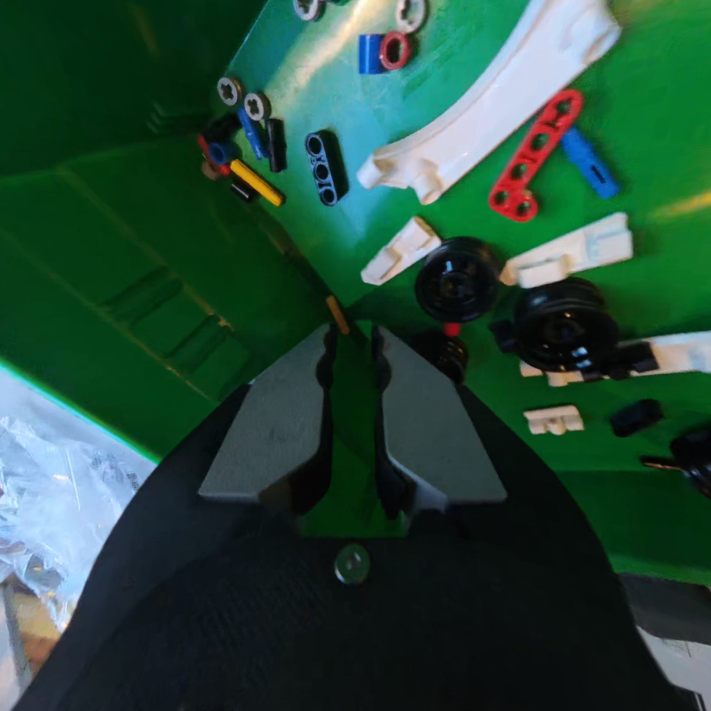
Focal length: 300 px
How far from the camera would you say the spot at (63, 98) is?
7 centimeters
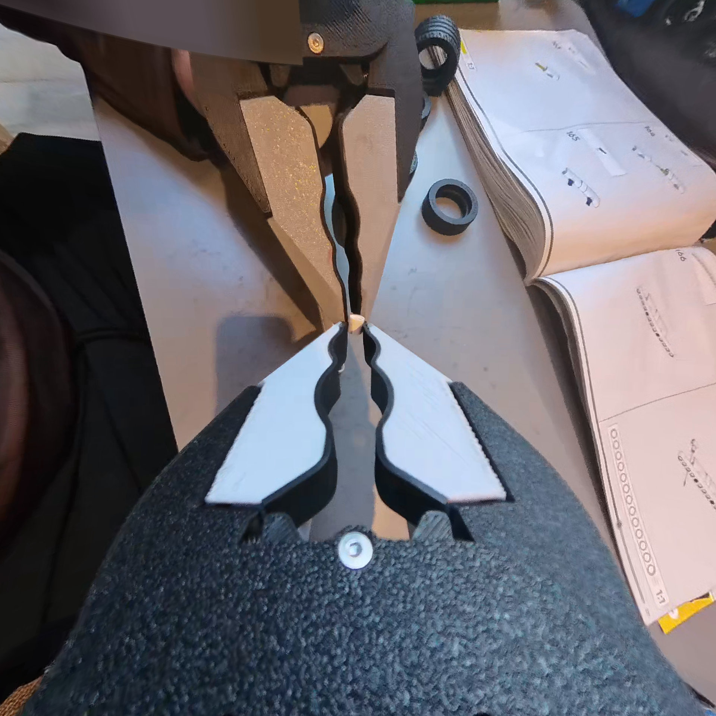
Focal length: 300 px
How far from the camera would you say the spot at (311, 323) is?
21 centimeters
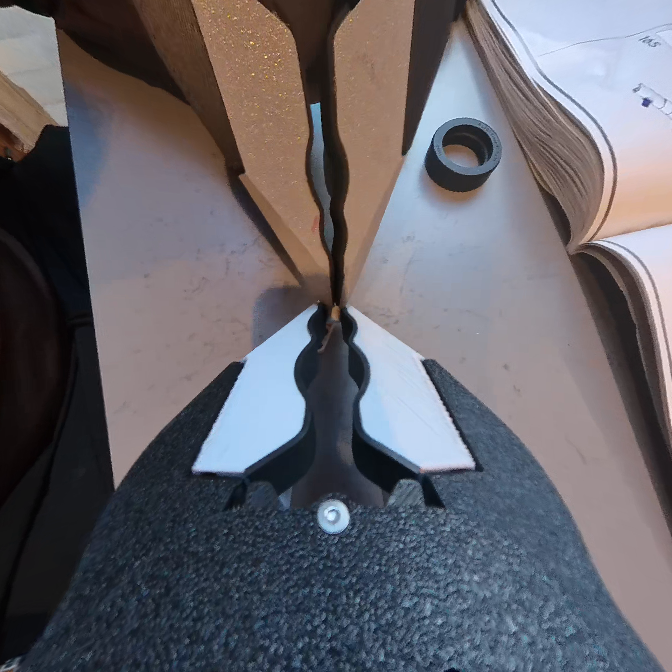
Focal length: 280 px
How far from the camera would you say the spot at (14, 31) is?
106 centimeters
